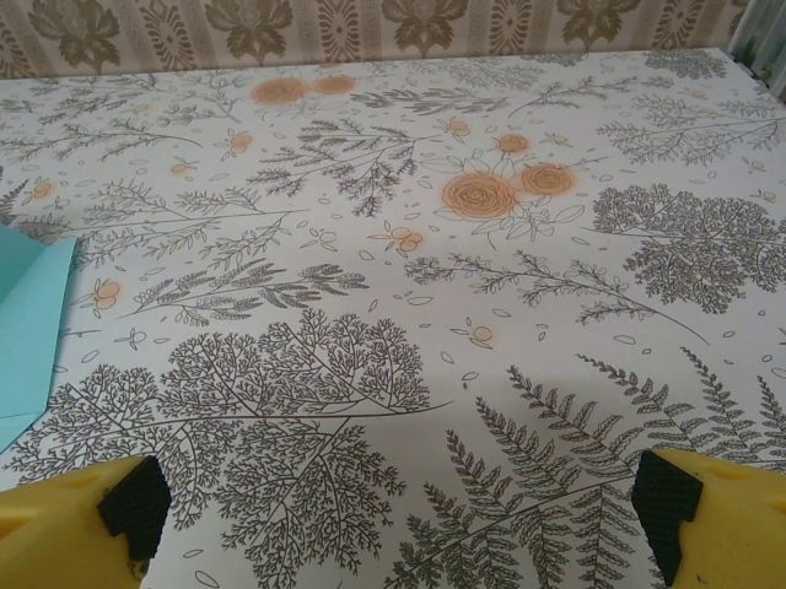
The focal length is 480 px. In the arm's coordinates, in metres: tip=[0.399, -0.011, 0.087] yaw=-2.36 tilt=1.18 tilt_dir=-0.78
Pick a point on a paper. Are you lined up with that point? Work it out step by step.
Paper: at (33, 269)
Going straight down, the gripper lands at: (410, 568)
Gap right in the image ≈ -0.182 m
Gap up in the image ≈ 0.132 m
Image right, in the arm's axes = (cos(yaw), sin(yaw)) = (cos(-2.36), sin(-2.36)) = (-0.710, -0.704)
Image up, in the arm's axes = (-sin(yaw), cos(yaw)) = (0.704, -0.710)
Move = gap right × image right + gap up × image up = -0.182 × (-0.710, -0.704) + 0.132 × (0.704, -0.710) = (0.222, 0.034) m
Target = tip + move = (0.399, -0.011) + (0.222, 0.034) = (0.621, 0.023) m
Distance to move = √(0.222² + 0.034²) = 0.225 m
Lined up (within 0.02 m)? 0.225 ≥ 0.02, so no
